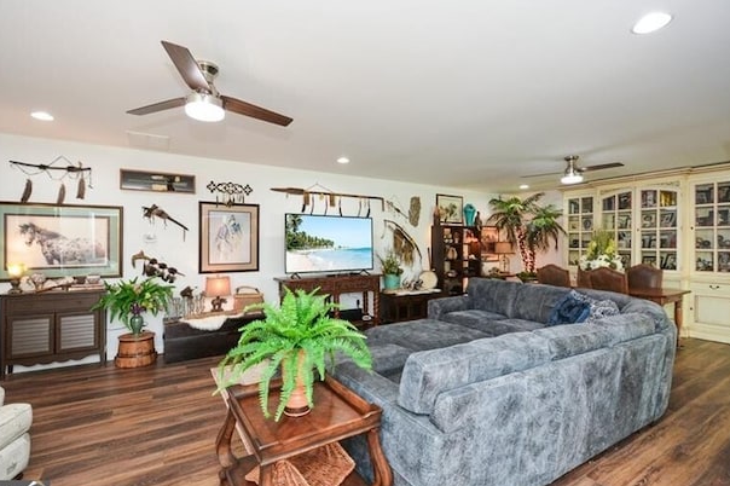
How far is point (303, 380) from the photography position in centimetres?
143

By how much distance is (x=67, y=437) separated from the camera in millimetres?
2384

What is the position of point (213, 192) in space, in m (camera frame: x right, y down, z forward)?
(-2.02, -0.66, 4.54)

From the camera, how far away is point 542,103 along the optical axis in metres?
2.75

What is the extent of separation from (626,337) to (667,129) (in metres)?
2.40

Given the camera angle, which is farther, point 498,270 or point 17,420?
point 498,270

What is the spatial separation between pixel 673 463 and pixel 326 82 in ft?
10.9

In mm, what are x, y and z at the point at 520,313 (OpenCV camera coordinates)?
(1814, 829, 4020)

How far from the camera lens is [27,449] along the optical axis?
1955 millimetres

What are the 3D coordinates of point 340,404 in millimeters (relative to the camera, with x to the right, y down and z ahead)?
(-120, 779, 1642)

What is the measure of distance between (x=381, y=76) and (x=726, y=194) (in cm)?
555

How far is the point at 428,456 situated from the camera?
1438mm

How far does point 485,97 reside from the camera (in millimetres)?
2638

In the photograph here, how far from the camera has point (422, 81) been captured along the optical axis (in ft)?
7.79

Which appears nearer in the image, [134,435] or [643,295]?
[134,435]

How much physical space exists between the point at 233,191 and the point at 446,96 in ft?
10.5

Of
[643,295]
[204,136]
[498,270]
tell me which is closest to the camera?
[204,136]

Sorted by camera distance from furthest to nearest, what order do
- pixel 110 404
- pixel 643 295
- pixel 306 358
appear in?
1. pixel 643 295
2. pixel 110 404
3. pixel 306 358

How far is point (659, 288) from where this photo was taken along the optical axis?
462 centimetres

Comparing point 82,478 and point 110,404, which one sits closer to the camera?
point 82,478

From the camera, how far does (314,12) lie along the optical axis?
65.7 inches

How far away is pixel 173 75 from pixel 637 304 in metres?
3.92

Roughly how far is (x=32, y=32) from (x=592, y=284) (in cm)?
569
